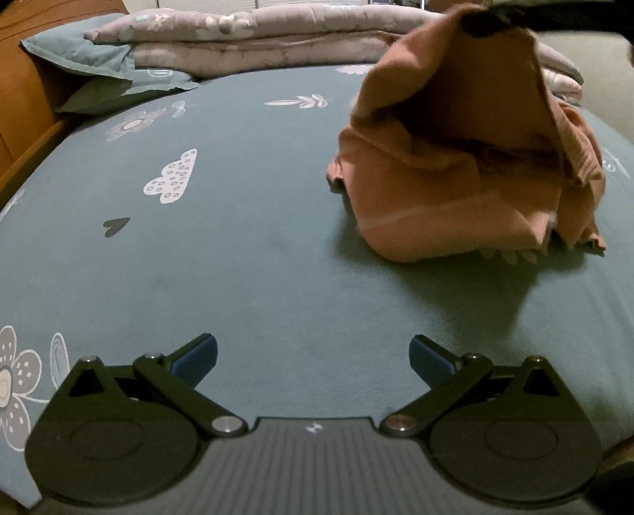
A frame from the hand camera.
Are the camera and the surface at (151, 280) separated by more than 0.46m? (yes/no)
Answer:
no
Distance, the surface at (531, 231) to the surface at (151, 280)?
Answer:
0.310m
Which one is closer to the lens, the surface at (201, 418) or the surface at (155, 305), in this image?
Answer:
the surface at (201, 418)
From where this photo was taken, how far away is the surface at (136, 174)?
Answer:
0.363m
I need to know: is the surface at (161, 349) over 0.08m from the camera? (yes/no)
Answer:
yes
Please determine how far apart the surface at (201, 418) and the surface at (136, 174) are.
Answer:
0.419m
